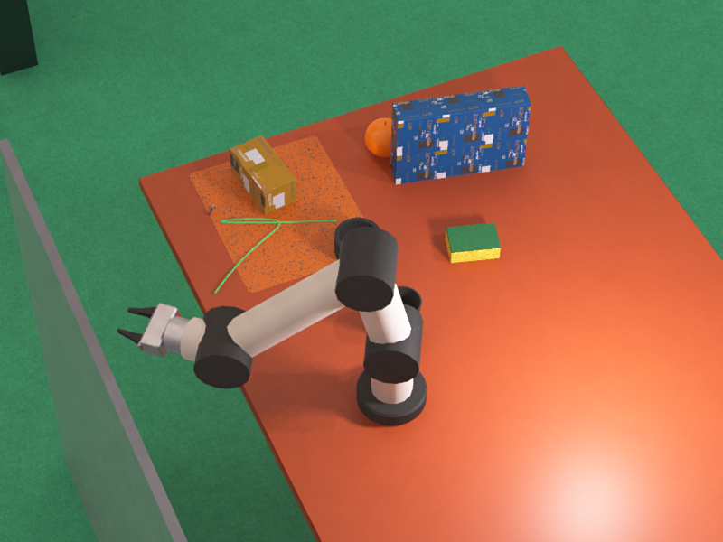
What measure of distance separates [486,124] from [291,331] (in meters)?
0.743

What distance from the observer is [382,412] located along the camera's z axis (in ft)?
10.704

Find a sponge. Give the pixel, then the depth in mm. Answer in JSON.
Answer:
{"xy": [473, 242], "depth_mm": 3521}

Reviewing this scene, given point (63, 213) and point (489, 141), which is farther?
point (63, 213)

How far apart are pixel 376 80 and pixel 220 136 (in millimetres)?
493

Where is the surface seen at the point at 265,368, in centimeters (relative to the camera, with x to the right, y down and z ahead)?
(-18.1, 18.3, 336.7)

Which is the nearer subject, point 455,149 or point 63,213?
point 455,149

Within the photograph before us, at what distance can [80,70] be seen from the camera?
16.961 feet

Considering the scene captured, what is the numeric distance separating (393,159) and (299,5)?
1818mm

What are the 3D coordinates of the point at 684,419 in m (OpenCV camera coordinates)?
(0.597, 0.275, 3.302)

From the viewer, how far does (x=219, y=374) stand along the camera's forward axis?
3.110 meters

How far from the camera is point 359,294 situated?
3010mm

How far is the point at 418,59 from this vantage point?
5213 millimetres

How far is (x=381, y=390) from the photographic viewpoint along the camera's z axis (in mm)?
3253

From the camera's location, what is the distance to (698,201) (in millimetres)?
4869

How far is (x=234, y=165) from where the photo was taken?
364.9cm

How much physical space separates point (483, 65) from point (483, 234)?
1.749 m

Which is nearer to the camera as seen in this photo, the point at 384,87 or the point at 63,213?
the point at 63,213
